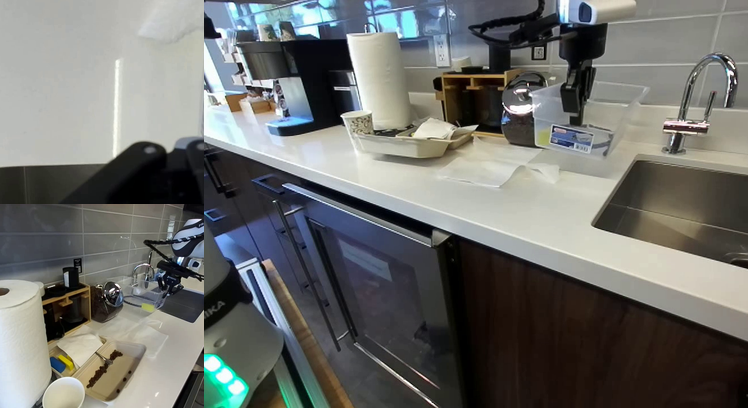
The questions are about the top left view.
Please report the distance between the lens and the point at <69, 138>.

29.8 centimetres

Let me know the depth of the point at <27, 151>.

30.1 centimetres

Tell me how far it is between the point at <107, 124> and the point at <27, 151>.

6.9 centimetres

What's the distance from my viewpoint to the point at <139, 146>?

12.5 centimetres

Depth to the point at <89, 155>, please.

30.4 centimetres

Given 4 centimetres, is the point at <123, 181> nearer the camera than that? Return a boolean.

False

